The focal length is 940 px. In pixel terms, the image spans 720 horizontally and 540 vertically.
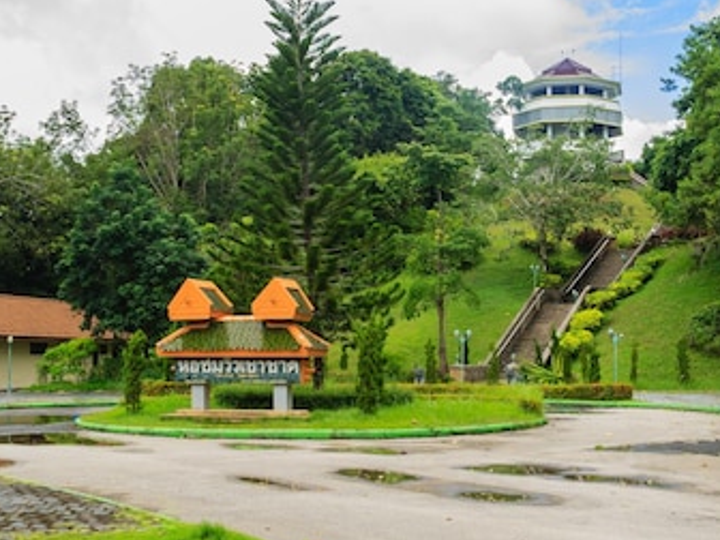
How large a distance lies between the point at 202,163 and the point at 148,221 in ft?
39.6

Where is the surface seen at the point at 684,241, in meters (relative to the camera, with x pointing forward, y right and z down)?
(44.51, 15.69, -1.43)

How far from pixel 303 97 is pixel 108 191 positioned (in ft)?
45.3

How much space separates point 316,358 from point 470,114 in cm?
5479

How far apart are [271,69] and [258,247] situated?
15.9 feet

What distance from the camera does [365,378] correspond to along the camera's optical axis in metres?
19.4

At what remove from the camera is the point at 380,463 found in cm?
1323

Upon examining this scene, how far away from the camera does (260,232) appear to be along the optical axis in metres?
26.4

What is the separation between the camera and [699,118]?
32.8m

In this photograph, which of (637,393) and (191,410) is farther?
(637,393)

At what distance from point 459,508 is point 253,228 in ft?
59.9

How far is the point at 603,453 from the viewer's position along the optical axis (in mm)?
14398

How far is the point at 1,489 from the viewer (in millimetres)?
10575

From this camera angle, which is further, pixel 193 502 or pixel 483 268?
pixel 483 268

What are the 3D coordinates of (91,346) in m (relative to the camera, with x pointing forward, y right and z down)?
(37.39, -10.22, 2.96)

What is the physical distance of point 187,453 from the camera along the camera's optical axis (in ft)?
49.4

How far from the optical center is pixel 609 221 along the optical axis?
4535 cm

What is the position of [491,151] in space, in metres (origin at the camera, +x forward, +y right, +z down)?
(44.38, 6.22, -5.58)

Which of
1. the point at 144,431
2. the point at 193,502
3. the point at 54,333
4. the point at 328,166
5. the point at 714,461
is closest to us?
the point at 193,502

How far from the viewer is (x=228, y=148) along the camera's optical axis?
157 feet

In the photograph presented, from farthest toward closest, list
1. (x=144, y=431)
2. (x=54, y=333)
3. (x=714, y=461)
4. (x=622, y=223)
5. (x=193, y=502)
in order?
1. (x=622, y=223)
2. (x=54, y=333)
3. (x=144, y=431)
4. (x=714, y=461)
5. (x=193, y=502)

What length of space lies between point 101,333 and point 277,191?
1448 centimetres
